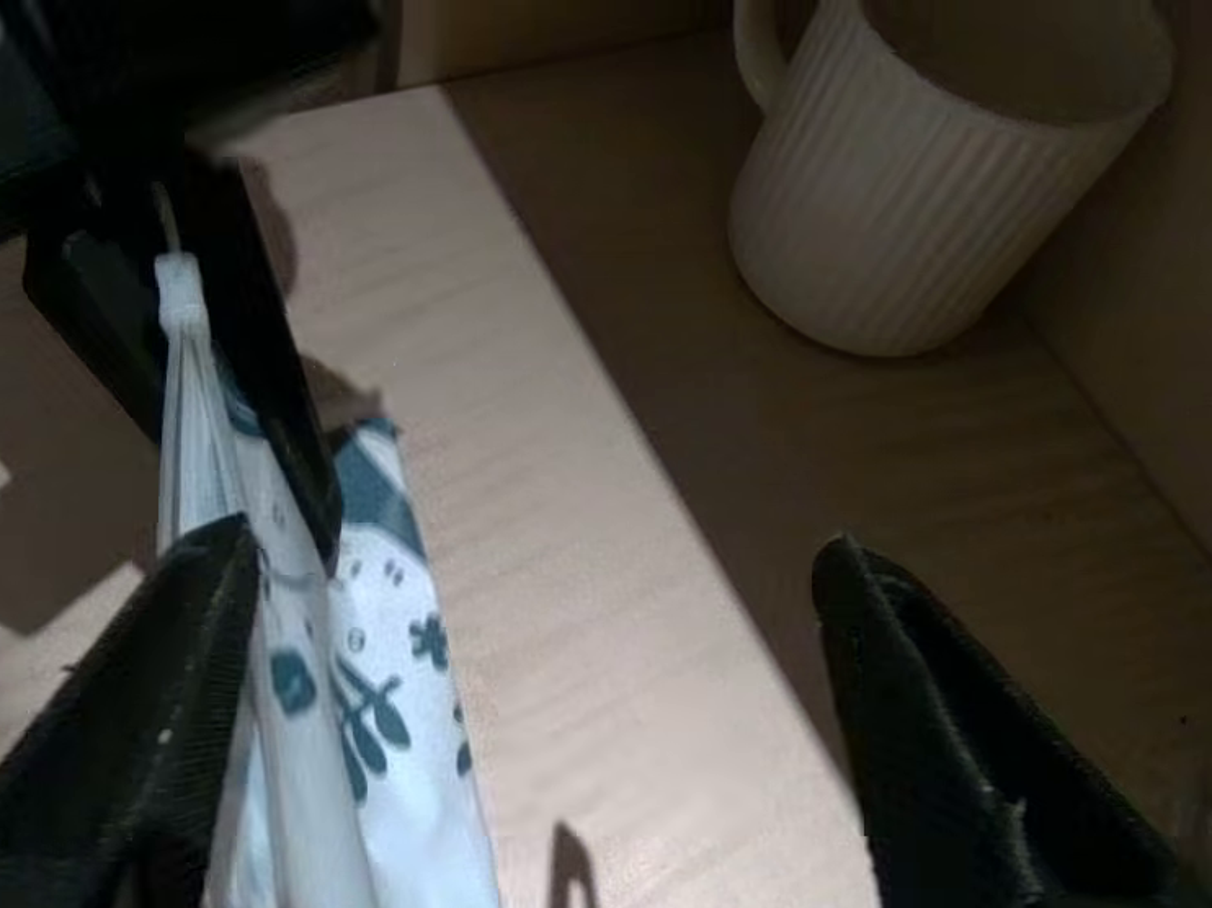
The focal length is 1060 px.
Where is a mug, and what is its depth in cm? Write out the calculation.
Pixel: (920, 164)
Opposite edges: (737, 179), (1096, 179)
Apparent size = 1096 − 737 = 359 px
Real size ≈ 10.0 cm
Depth = focal length × real size ÷ apparent size = 1060 × 10.0 ÷ 359 = 29.5 cm
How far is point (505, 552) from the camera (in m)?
0.30
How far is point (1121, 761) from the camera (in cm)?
29.2
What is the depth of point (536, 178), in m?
0.36
